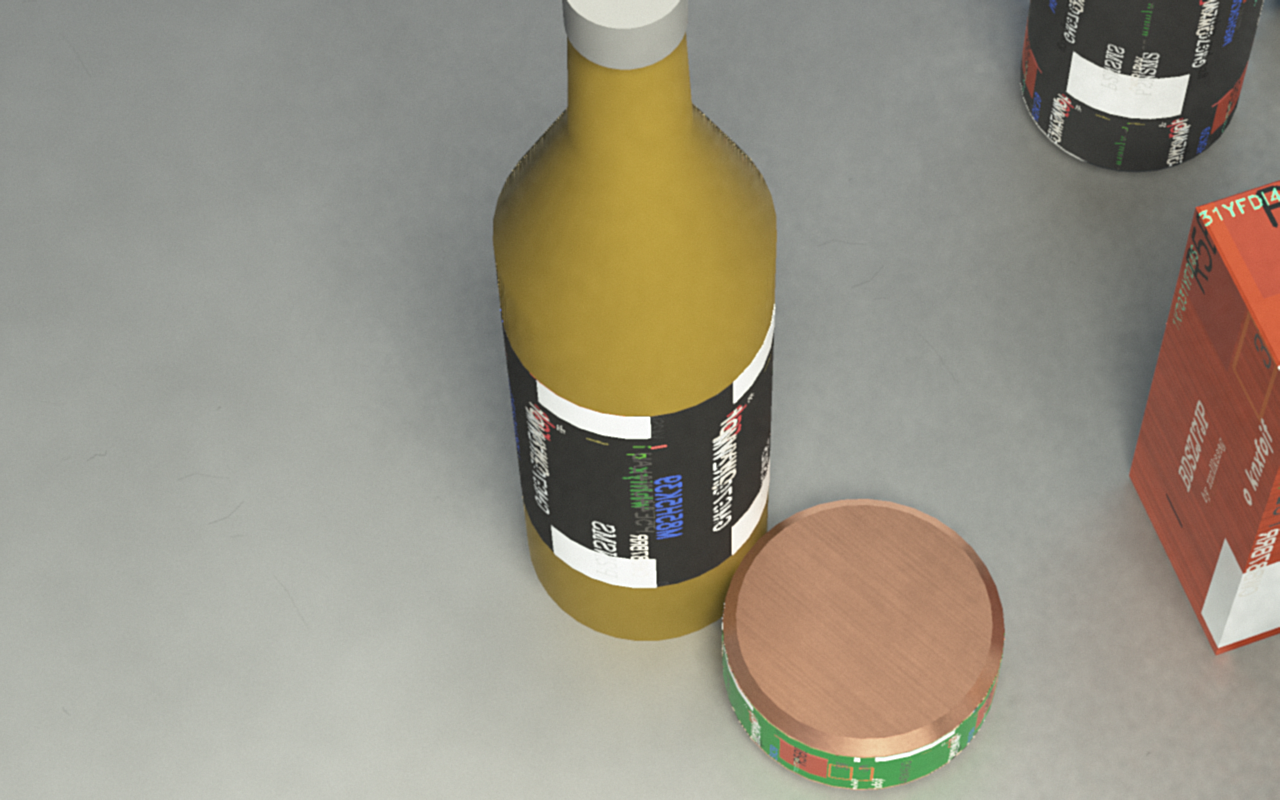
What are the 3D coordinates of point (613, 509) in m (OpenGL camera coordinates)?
(-0.008, -0.031, -0.937)

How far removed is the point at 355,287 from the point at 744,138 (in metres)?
0.14

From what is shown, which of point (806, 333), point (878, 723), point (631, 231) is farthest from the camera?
point (806, 333)

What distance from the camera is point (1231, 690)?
39.59 inches

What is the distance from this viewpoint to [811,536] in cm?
99.4

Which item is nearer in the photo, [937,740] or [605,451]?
[605,451]

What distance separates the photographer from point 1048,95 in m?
1.08

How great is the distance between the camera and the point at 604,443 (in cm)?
90.1

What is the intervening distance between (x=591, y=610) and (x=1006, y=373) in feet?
0.53

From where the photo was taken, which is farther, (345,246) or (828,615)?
(345,246)

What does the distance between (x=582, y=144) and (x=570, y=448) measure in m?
0.12

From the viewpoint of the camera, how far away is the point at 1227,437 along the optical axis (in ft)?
3.06

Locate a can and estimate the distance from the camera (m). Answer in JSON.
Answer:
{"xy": [862, 643], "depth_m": 0.977}

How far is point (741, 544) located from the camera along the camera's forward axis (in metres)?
0.99

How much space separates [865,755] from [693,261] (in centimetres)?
19.5

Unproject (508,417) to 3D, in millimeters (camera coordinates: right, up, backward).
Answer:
(-43, -6, -1055)

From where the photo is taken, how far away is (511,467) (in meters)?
1.05

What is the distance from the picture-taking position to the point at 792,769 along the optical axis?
98.9cm
